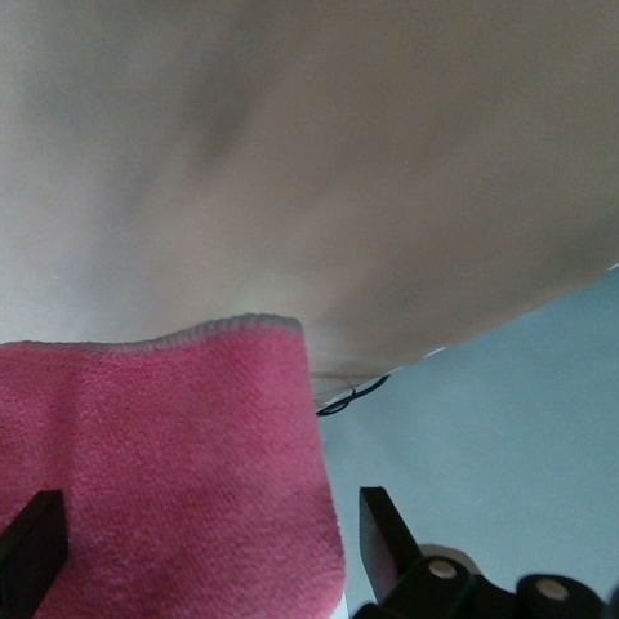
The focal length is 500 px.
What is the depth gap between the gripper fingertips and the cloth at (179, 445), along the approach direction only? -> 1.8 cm
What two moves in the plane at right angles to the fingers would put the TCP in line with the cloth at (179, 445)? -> 1.3 cm left; 0.9 cm up
